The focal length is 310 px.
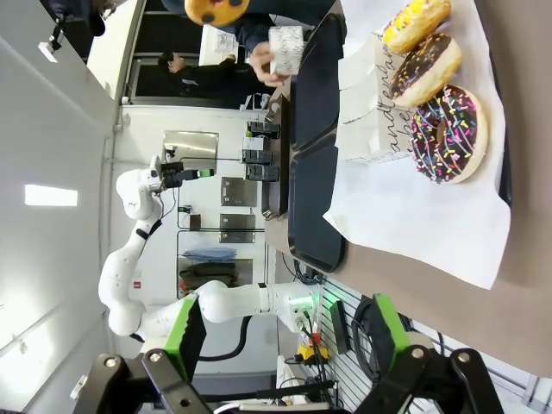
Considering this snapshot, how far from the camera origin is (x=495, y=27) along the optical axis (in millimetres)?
195

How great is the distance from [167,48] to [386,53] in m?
4.02

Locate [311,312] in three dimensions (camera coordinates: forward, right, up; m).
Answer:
(0.852, 0.114, -0.269)

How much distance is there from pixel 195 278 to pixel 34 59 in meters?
2.87

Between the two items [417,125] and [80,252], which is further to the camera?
[80,252]

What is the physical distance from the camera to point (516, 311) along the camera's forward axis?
0.653 ft

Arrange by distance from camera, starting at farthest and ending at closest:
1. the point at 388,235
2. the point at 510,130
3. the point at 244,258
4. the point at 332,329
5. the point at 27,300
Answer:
the point at 244,258, the point at 27,300, the point at 332,329, the point at 388,235, the point at 510,130

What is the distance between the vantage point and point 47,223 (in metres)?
2.24

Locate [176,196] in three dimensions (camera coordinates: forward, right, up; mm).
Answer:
(3553, -1107, 240)

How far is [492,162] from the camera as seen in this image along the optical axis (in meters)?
0.21

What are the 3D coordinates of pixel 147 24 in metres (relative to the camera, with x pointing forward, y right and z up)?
(3.414, -1.653, 2.556)

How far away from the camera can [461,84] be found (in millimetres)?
233

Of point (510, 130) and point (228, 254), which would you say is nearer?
point (510, 130)

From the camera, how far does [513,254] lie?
0.21 m

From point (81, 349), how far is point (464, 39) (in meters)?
3.60

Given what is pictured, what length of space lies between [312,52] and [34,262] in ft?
8.47

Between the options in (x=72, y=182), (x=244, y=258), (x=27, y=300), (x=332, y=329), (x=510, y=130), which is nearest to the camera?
(x=510, y=130)

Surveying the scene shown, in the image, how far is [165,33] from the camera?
11.384ft

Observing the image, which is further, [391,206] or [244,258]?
[244,258]

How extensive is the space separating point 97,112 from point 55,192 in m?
1.13

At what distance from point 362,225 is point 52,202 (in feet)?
9.26

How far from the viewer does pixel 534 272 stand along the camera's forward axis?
18.5cm

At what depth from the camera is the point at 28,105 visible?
1.83m
